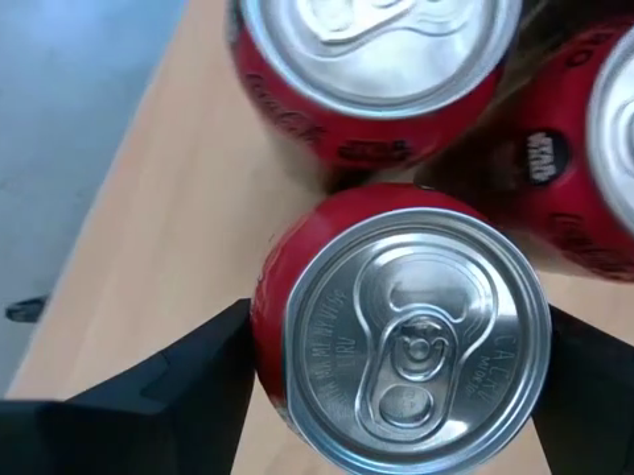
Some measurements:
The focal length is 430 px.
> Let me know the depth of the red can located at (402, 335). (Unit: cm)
7.8 centimeters
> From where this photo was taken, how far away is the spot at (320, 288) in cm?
7.8 centimeters
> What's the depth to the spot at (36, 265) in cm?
112.0 centimeters
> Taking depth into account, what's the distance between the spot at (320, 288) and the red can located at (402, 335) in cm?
1.7 centimeters
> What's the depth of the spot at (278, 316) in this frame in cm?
8.1 centimeters
